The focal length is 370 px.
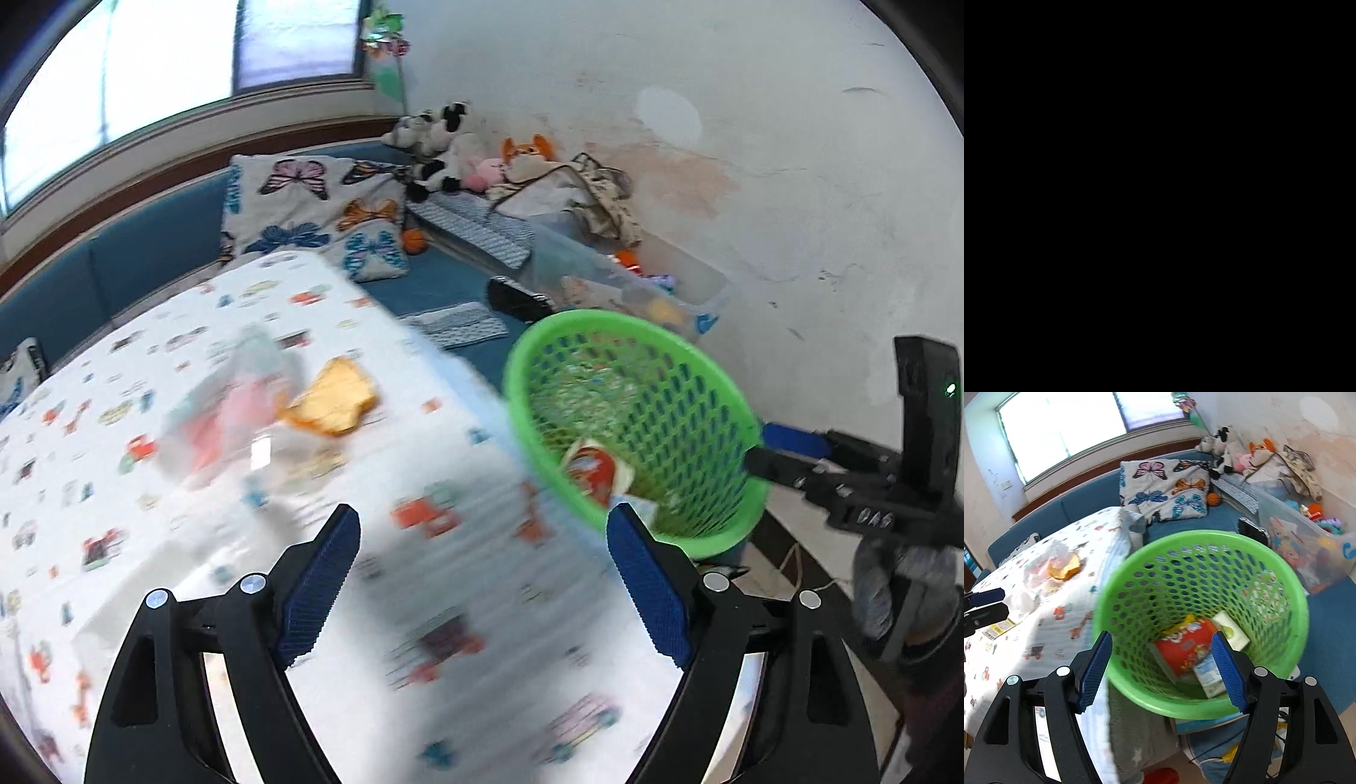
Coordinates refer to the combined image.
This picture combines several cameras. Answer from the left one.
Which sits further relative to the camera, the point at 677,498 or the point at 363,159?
the point at 363,159

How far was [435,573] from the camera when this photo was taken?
191 mm

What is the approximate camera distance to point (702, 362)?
356mm

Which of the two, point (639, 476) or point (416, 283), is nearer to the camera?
point (639, 476)

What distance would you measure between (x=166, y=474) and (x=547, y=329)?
0.35m

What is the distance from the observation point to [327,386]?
10.34 inches

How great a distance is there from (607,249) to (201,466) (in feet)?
3.25

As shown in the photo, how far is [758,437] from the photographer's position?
0.29 metres

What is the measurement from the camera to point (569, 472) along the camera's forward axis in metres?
0.39

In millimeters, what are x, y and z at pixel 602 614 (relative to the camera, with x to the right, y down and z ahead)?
(70, 116, 182)

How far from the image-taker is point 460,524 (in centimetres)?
21.4

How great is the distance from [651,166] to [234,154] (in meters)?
1.37

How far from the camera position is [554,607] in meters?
0.18

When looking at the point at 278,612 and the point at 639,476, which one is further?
the point at 639,476

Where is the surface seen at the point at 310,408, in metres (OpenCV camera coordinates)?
(-0.126, -0.002, 0.253)

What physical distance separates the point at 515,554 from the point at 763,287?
0.85m

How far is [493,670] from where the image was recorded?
0.16 meters
